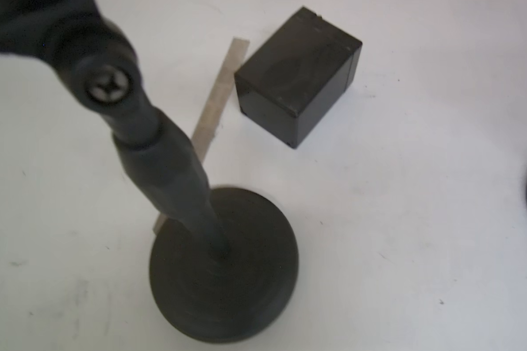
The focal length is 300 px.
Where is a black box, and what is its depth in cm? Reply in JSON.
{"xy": [295, 75], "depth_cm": 25.3}
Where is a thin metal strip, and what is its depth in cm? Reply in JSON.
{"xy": [221, 91], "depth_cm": 30.1}
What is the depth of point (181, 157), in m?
0.108
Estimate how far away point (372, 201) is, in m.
0.260
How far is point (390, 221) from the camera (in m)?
0.253
